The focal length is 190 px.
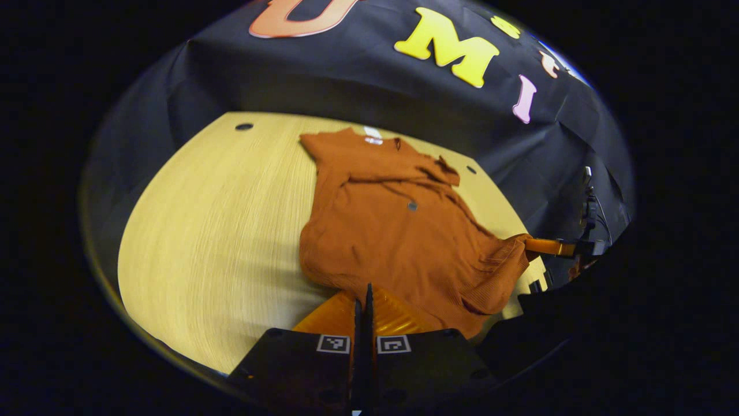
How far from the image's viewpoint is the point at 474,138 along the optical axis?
2.133 ft

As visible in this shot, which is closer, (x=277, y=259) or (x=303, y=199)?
(x=277, y=259)

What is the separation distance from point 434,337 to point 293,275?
0.669 ft

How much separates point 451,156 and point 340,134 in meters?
0.488

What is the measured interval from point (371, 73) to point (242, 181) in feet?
1.588

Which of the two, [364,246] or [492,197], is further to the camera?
[492,197]

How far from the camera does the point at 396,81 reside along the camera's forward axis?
0.429 meters

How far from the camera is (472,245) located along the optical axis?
36.4cm

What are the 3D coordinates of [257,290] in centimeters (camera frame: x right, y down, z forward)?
(-13.9, 11.2, 18.4)

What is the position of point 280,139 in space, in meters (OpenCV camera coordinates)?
(-0.227, -0.217, 0.408)

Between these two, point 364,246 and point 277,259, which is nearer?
point 277,259

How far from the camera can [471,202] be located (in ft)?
1.645

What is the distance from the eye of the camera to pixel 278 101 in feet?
1.457

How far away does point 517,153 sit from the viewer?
73.4cm

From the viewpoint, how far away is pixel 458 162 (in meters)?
0.683

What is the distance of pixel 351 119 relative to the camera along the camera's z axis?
1.849 ft

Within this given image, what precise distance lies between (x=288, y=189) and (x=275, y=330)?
290 millimetres

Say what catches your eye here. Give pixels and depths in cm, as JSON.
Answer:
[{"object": "garment", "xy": [398, 231], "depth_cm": 32.4}, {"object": "wooden table", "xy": [219, 231], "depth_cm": 21.1}]
